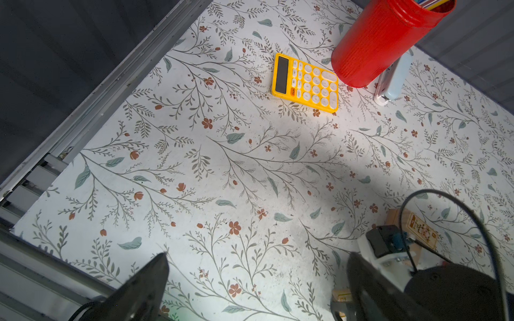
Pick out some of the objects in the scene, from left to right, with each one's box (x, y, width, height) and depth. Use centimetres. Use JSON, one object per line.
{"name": "yellow calculator", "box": [271, 53, 68, 60], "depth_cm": 33.9}
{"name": "red cup", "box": [331, 0, 125, 88], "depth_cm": 28.4}
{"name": "white stapler", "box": [374, 52, 38, 54], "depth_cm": 36.1}

